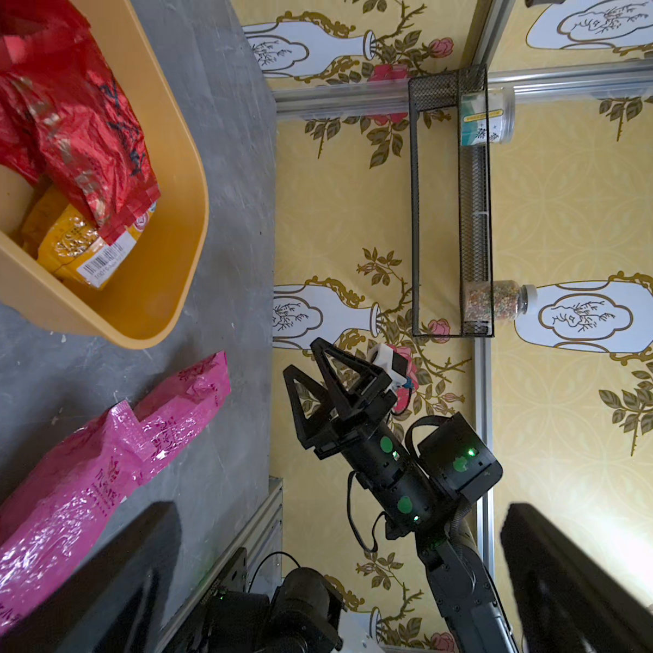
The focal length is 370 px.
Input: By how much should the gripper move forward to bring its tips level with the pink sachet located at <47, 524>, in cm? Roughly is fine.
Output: About 6 centimeters, forward only.
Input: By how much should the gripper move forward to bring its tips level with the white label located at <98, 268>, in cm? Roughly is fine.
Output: About 17 centimeters, forward only.
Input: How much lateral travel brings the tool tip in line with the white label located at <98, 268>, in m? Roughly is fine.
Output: My estimate is 0.16 meters left.
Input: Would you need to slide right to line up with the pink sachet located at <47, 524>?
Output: No.
